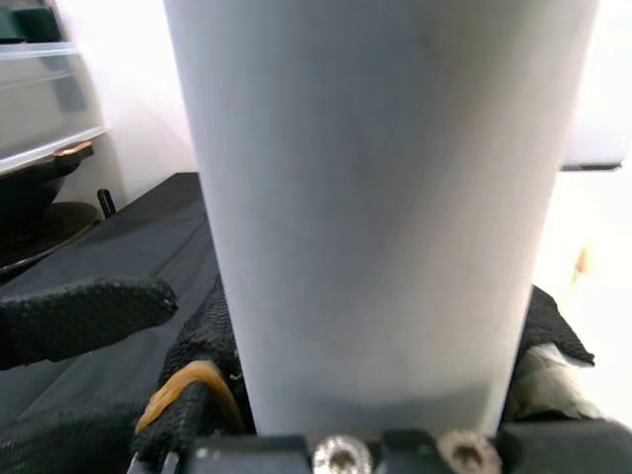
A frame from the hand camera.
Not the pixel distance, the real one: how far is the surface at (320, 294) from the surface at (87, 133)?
31.9 in
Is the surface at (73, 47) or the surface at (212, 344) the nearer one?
the surface at (212, 344)
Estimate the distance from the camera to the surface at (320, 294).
2.0 in
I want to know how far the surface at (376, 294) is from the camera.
2.0 in
